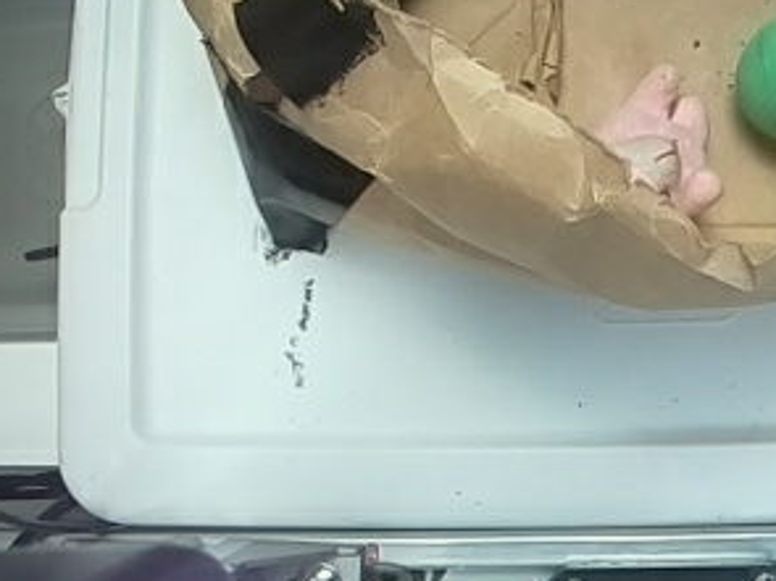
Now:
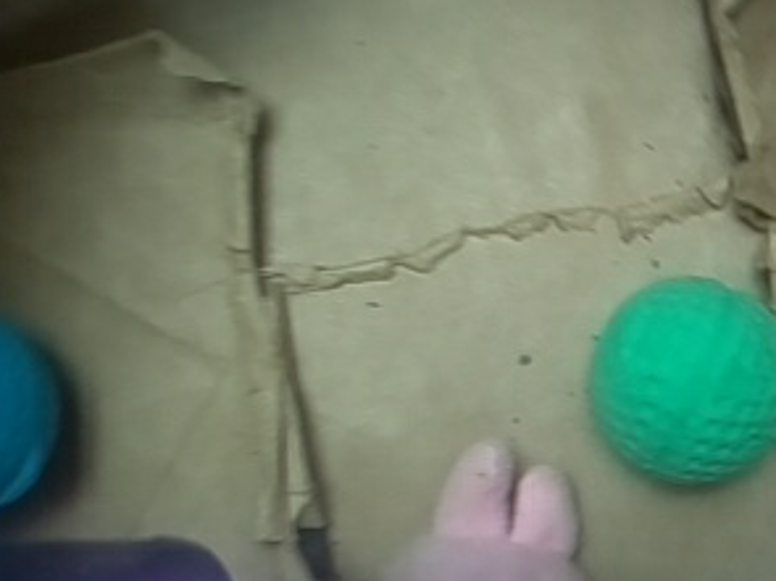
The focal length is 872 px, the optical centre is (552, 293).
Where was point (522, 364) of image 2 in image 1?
[694, 46]
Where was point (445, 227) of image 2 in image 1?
out of view
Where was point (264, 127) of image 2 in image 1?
out of view
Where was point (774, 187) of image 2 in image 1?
out of view
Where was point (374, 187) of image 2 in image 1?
out of view
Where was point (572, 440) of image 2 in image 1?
[713, 97]
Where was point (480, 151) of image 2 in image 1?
out of view
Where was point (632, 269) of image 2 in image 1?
out of view
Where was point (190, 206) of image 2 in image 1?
out of view
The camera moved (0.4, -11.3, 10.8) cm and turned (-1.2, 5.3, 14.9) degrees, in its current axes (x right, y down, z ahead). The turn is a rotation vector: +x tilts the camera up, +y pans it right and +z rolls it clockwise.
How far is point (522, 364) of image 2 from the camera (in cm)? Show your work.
Same point in image 1: (694, 46)
Lens distortion: small
Corrected for the turn = (694, 46) rotated by (1.2, -5.3, -14.9) degrees = (543, 10)
Disparity in y = 10 - 364 = -354 px
Pixels from centre = 10 - 293 = -283 px
Depth = (focal length · move down - pixels from centre · move ahead) / disparity = (872 · (-11.3) - (-283) · 10.8) / (-354) = (-9853.6 - (-3056.4)) / (-354) = -6797.2 / (-354) = 19.2 cm
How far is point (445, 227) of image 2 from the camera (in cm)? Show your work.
Same point in image 1: out of view, so can't triangulate
Depth ≈ 18.9 cm
